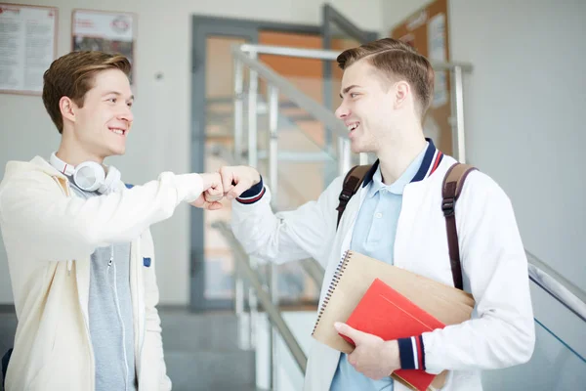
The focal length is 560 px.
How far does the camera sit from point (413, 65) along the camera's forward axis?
4.51 feet

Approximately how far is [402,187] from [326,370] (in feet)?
1.48

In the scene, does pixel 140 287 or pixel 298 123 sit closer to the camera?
pixel 140 287

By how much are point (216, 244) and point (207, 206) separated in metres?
2.29

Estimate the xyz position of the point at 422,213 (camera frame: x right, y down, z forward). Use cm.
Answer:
(28, 4, 120)

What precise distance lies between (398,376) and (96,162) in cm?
83

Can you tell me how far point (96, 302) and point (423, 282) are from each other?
0.71 meters

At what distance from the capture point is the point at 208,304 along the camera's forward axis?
11.6 feet

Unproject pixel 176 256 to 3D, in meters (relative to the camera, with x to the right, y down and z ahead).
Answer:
(-0.73, 0.38, 3.52)

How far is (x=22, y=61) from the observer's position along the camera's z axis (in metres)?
1.57

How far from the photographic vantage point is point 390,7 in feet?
13.1

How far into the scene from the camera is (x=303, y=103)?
6.35 feet

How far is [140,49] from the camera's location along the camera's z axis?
3289 millimetres

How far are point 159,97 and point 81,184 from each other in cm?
199

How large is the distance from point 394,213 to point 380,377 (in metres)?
0.37

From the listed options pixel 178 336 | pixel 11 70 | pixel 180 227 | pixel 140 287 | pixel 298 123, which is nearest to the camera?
pixel 140 287

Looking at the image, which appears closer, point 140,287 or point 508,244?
point 508,244

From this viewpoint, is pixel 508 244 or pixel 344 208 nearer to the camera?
pixel 508 244

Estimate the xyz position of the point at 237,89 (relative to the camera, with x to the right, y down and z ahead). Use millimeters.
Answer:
(-275, -528, 2789)

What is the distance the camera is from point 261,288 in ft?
7.39

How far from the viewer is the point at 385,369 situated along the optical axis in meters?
1.07

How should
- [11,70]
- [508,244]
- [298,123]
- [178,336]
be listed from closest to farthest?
[508,244] → [11,70] → [298,123] → [178,336]

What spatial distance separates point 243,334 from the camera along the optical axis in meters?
2.67
